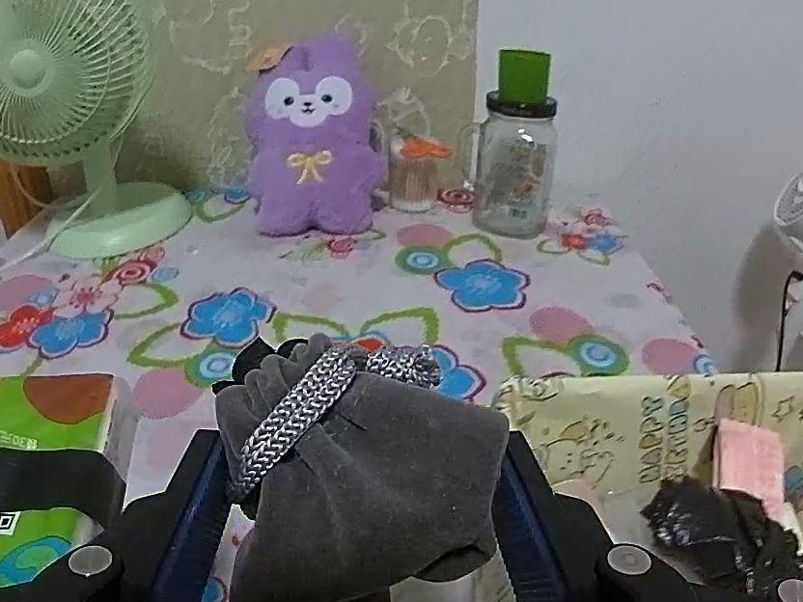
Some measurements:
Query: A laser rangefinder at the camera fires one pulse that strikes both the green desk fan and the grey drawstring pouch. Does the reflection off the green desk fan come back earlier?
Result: No.
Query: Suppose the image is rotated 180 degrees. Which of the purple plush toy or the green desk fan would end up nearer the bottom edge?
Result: The green desk fan.
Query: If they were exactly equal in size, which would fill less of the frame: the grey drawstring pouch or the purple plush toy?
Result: The purple plush toy.
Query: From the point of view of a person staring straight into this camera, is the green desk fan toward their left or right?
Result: Right.
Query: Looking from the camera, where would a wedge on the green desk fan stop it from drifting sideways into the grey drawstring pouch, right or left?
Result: Right.
